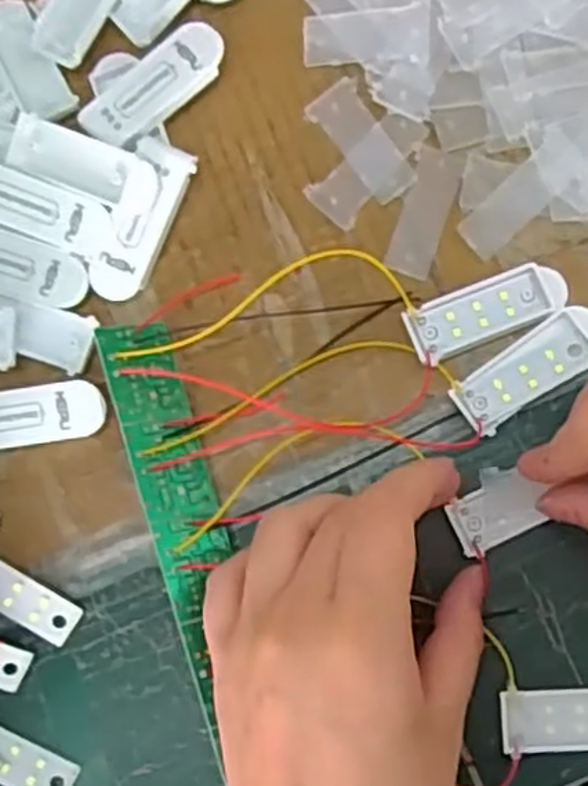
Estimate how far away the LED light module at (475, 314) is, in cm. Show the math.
Edges: (411, 343), (564, 279)
Actual size ~ 5.9 cm
Apparent size = sqrt((564 - 411)**2 + (343 - 279)**2) = 166 px
Focal length ~ 860 px
Distance = focal length * actual size / apparent size = 860 * 5.9 / 166 = 30.6 cm
